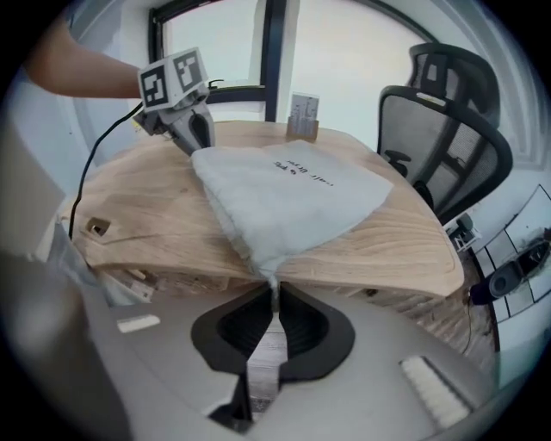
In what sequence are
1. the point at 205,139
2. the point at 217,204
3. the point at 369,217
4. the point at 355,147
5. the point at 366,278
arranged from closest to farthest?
the point at 366,278 → the point at 217,204 → the point at 369,217 → the point at 205,139 → the point at 355,147

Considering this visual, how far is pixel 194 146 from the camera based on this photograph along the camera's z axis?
0.622 feet

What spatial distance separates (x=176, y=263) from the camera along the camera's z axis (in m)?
0.11

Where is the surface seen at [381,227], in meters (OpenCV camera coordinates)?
(0.144, 0.013, 0.151)

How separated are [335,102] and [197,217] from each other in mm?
1071

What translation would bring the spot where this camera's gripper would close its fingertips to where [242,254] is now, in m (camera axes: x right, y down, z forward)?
(-0.028, -0.018, 0.016)

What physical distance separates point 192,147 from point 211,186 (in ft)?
0.39

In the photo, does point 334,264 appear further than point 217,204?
No

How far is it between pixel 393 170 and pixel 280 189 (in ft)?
1.30

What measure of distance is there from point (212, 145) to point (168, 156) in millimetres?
165

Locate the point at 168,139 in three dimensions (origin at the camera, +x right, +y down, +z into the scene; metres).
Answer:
(-0.423, -0.309, 0.367)

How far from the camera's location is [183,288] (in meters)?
0.13

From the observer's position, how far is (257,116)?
0.78 meters

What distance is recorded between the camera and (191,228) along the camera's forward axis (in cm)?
13.3

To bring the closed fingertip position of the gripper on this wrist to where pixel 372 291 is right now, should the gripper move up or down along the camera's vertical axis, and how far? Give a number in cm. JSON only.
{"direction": "down", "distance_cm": 2.4}

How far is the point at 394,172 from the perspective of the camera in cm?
29.7

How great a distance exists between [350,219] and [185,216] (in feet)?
0.67

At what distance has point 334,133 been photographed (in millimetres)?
509

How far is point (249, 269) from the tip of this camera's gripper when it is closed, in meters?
0.02

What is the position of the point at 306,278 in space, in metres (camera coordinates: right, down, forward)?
(0.026, 0.054, 0.109)

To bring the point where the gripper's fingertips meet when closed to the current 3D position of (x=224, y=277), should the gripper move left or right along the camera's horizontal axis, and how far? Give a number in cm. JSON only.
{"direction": "left", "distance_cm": 4.2}

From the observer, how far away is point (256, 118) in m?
0.79

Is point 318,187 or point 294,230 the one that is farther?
point 318,187

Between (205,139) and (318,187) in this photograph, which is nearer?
(318,187)

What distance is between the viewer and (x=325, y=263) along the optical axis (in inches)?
4.66

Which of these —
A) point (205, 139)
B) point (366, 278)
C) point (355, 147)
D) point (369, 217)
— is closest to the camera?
point (366, 278)

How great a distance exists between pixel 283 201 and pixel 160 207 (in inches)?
6.99
